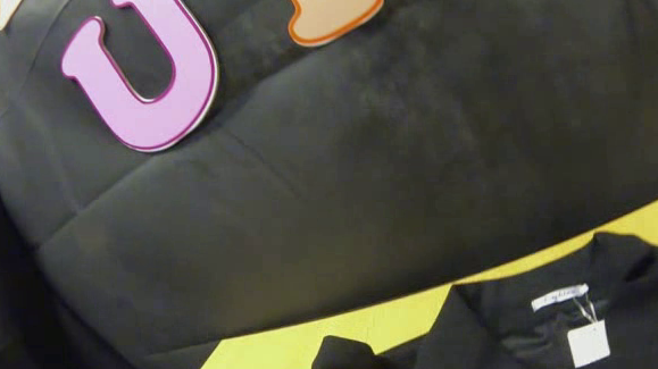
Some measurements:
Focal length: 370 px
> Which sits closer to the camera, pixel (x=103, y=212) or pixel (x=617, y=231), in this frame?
Pixel (x=617, y=231).
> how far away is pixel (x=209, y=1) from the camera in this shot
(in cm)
42.2 centimetres.
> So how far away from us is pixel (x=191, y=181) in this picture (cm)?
52.4 centimetres.
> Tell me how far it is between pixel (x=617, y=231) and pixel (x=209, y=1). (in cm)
58.3 centimetres.
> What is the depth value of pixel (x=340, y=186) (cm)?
46.6 centimetres.
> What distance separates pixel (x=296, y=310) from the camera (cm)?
55.3 centimetres.
